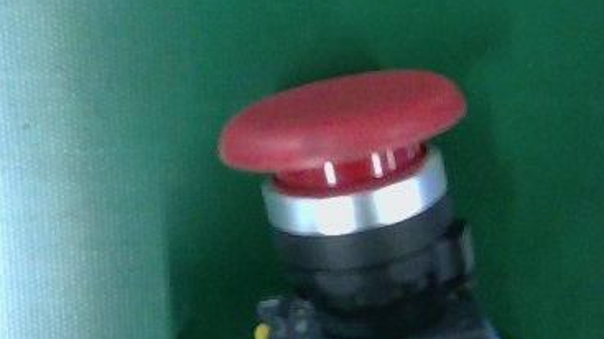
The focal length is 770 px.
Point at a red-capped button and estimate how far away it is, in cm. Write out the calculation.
Pixel: (344, 134)
Opposite edges: (221, 156), (464, 113)
Apparent span = √((464 - 221)² + (156 - 113)²) = 247 px
Physical span ≈ 4.0 cm
Distance from the camera = focal length · physical span / apparent span = 770 · 4.0 / 247 = 12.5 cm
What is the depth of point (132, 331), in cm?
15.1
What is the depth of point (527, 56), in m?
0.142
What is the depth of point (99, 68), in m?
0.143
